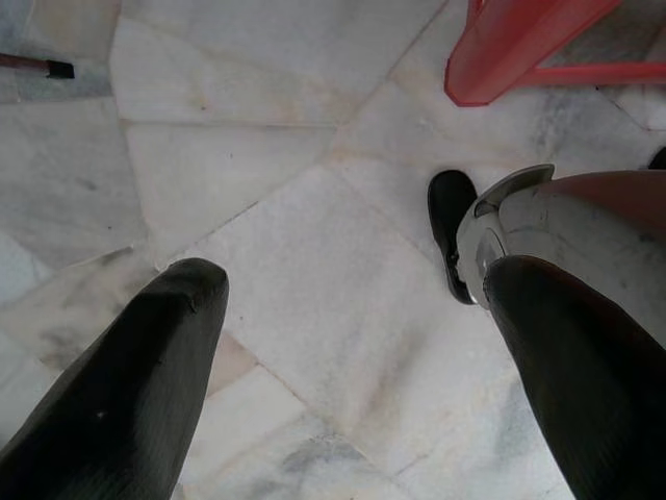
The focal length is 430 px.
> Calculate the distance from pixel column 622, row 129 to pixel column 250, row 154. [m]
0.521 metres.
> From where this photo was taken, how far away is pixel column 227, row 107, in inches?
24.5 inches.
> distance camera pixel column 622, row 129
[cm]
56.8 centimetres.
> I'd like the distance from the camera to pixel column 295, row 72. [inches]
23.7 inches.
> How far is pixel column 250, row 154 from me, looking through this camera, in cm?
63.0 centimetres.
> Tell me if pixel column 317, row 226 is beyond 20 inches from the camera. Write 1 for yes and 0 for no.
1
